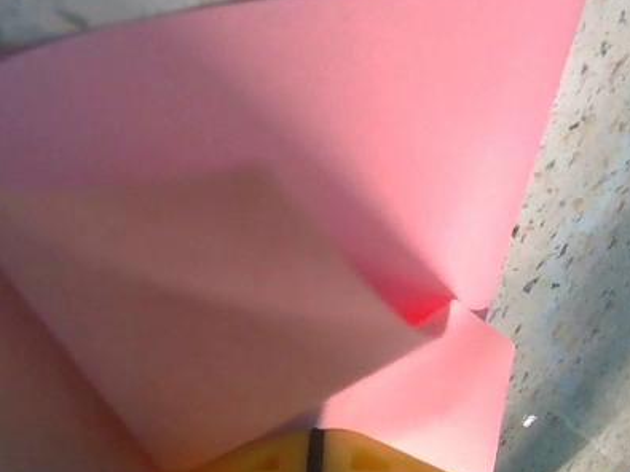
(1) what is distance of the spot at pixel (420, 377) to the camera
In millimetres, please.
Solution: 104
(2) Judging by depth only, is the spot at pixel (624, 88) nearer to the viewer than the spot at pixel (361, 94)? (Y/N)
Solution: N
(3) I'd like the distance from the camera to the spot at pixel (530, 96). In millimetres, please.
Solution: 82
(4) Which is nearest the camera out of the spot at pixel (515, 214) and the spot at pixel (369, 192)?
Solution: spot at pixel (369, 192)
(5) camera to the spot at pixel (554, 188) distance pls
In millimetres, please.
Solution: 106
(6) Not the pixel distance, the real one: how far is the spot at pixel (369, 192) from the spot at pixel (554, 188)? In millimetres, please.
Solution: 48
